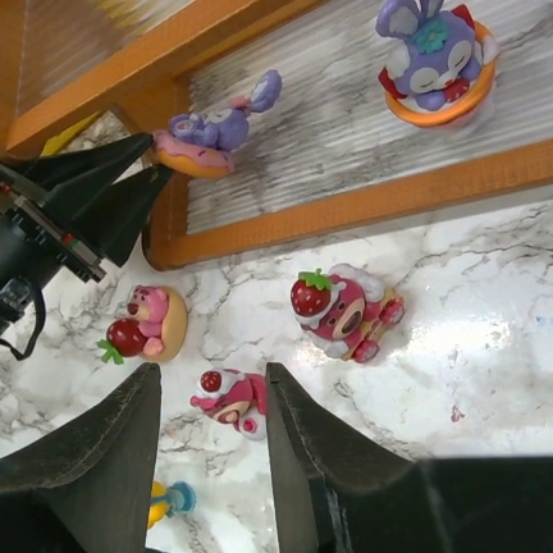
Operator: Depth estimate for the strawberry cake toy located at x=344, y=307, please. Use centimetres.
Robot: ~27.1 cm.
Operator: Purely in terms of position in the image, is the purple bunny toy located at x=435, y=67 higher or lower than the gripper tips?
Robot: Higher.
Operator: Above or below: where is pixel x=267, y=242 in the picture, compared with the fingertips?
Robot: Above.
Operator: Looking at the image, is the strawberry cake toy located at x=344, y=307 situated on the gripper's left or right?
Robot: Right.
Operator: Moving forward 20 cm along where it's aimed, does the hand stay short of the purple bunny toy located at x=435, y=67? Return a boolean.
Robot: False
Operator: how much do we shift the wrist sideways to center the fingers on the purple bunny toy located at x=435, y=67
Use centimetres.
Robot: 9.6 cm to the right.
